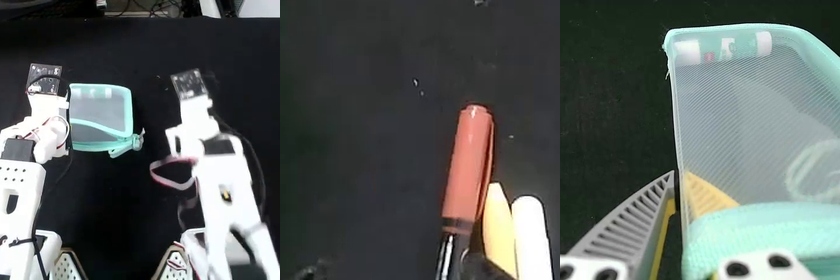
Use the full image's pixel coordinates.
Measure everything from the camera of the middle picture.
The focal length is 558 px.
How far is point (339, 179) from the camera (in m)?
0.204
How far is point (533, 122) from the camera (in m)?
0.211
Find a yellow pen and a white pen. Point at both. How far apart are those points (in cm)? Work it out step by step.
Yellow pen: pixel (497, 232), depth: about 20.1 cm
White pen: pixel (532, 243), depth: about 20.0 cm
Offset in the image plane: about 1.3 cm
Depth offset = 20.1 - 20.0 = 0.1 cm
Straight-line distance = sqrt(offset in the image plane^2 + depth offset^2) = sqrt(1.3^2 + 0.1^2) = 1.3 cm
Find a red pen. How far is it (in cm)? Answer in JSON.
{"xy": [466, 181], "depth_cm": 19.8}
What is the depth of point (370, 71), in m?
0.208
